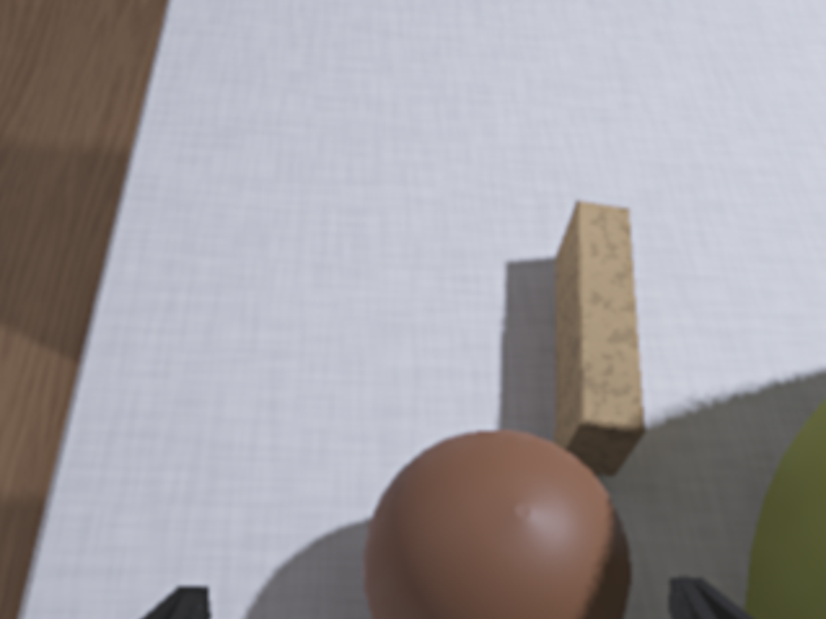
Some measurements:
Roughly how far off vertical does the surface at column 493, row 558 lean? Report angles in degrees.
approximately 68 degrees
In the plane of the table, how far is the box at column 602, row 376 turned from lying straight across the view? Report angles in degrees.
approximately 84 degrees
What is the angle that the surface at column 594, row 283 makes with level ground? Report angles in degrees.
approximately 2 degrees
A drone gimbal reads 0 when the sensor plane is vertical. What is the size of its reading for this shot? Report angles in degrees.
approximately 54 degrees
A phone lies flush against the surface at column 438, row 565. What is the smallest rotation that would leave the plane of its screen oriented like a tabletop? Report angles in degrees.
approximately 38 degrees
